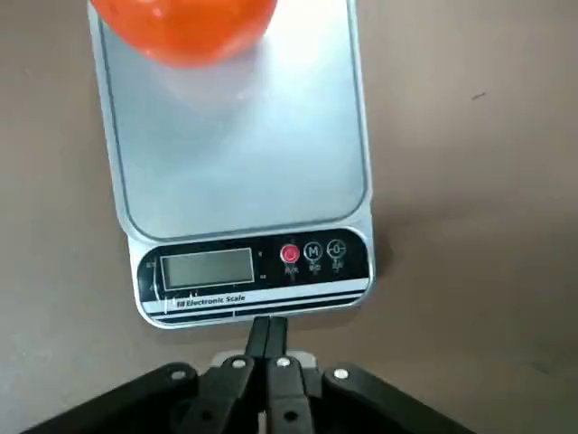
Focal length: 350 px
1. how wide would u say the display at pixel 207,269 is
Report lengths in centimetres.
2.1 centimetres
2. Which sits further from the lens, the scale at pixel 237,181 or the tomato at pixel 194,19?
the scale
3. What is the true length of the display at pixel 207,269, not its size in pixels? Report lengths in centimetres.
5.4 centimetres
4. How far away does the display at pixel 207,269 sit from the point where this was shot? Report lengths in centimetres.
21.3 centimetres
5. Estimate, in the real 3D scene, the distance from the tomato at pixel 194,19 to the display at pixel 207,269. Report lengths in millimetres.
134 millimetres
